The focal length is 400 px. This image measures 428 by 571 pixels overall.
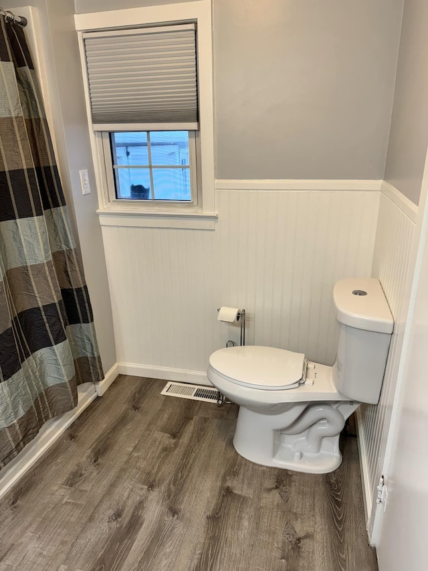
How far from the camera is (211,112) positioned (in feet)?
6.28

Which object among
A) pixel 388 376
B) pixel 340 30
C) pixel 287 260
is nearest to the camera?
pixel 388 376

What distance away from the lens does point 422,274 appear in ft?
3.53

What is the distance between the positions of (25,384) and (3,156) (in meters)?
0.97

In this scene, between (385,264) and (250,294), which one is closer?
(385,264)

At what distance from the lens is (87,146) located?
2.11 meters

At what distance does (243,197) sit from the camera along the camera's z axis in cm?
202

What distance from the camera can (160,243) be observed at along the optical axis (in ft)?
7.30

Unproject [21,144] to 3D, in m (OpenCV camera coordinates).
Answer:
(-0.80, -0.59, 1.66)

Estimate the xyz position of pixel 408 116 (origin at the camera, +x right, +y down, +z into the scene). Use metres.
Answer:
(0.69, -0.60, 1.41)

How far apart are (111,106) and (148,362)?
4.88ft

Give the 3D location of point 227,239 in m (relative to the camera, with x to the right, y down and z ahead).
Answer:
(0.07, -0.24, 2.11)

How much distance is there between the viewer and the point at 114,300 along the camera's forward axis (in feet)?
7.98

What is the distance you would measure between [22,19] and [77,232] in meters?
0.94

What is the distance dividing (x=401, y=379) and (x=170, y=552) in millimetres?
1040

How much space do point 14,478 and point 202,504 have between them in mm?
854

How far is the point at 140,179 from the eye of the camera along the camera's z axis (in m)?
2.21

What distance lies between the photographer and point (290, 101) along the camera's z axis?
6.00 ft

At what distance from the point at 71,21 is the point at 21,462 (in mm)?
2078

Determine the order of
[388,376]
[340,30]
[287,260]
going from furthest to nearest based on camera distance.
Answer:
[287,260] > [340,30] > [388,376]

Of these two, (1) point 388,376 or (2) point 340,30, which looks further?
(2) point 340,30

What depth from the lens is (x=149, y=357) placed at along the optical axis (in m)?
2.51
